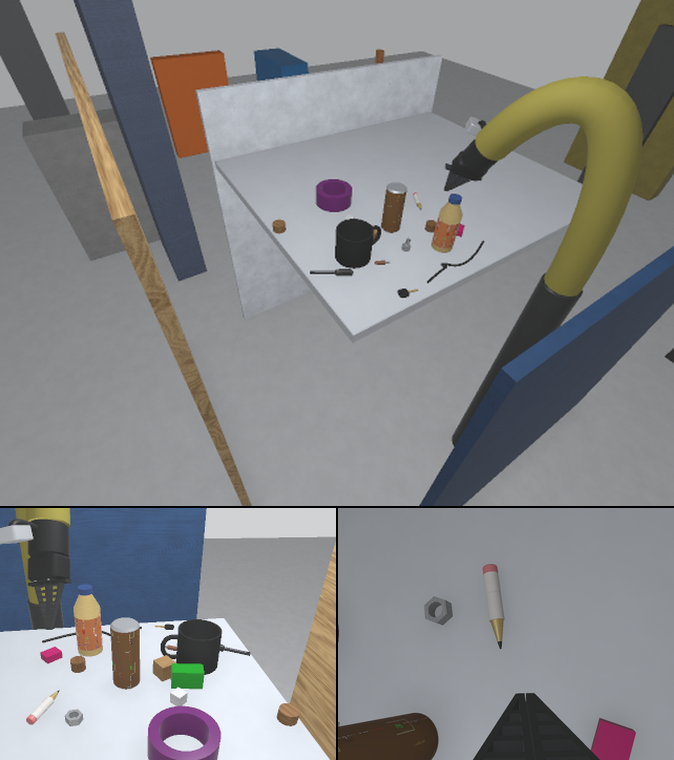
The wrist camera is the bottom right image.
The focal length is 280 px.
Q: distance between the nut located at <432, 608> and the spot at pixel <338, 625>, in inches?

5 inches.

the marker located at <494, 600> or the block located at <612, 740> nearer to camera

The block.

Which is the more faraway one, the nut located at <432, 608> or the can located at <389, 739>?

The nut.

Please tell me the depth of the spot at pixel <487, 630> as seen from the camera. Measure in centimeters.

29 centimeters.

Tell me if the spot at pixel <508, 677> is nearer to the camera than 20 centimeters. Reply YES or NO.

NO.

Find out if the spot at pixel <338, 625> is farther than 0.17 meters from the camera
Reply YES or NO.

YES.

